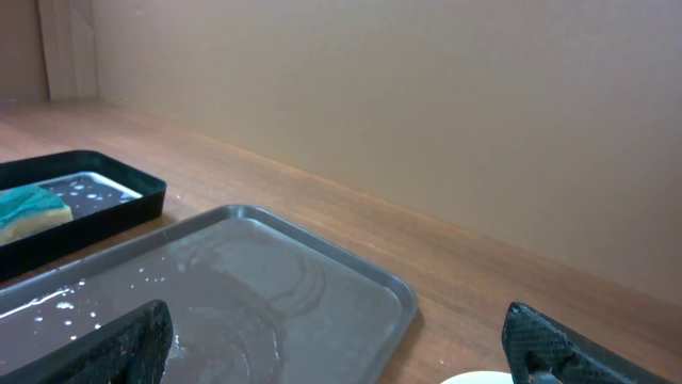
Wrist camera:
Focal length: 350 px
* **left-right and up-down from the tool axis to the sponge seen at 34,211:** 33.9cm to the left, 10.8cm down
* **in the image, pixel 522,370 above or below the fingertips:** below
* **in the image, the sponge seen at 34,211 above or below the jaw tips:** above
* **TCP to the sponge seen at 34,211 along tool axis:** 26.2cm
